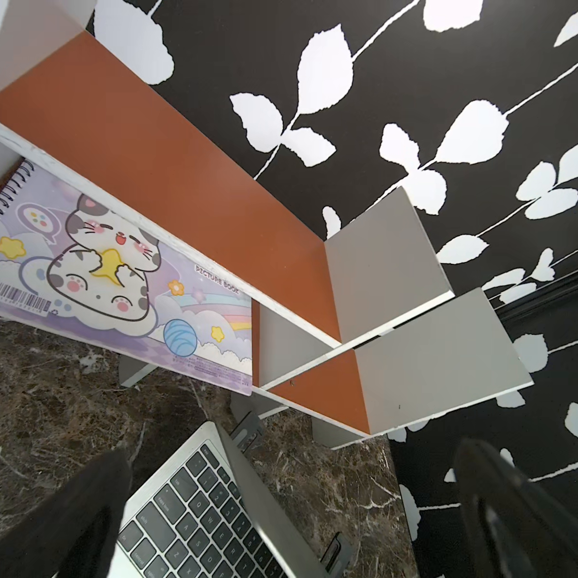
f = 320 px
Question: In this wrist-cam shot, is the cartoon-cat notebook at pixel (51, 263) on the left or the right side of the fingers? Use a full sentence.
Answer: Compared with the jaws, the cartoon-cat notebook at pixel (51, 263) is off to the left.

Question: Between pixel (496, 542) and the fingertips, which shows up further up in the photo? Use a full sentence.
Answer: In the photo, the fingertips appear further up.

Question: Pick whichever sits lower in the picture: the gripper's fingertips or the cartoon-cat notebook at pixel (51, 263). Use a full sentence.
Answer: In the picture, the gripper's fingertips appear lower than the cartoon-cat notebook at pixel (51, 263).

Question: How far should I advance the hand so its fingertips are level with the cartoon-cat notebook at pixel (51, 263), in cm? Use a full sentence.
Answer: The axial distance from the jaws to the cartoon-cat notebook at pixel (51, 263) is 19cm.

